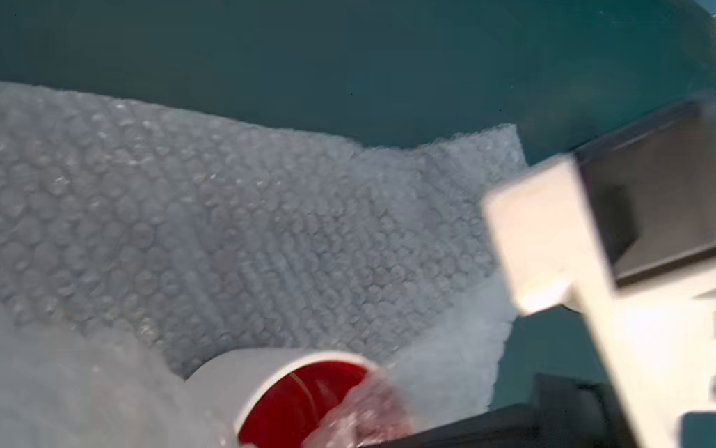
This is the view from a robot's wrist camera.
Input: Looking at this photo, is the mug at 258,379 or point 126,164 farther from where the picture was taken?
Output: point 126,164
Input: Which of point 374,335 and point 460,433 is at the front, depth-wise?
Output: point 460,433
Input: Give me the depth of point 375,210. Give it in cm.
Output: 27.2cm
Input: If I'm looking through this camera, how far away is point 675,236 in cm?
Output: 9.8cm
Input: How much more distant than point 289,55 is point 517,74 in cm?
Output: 10.6cm
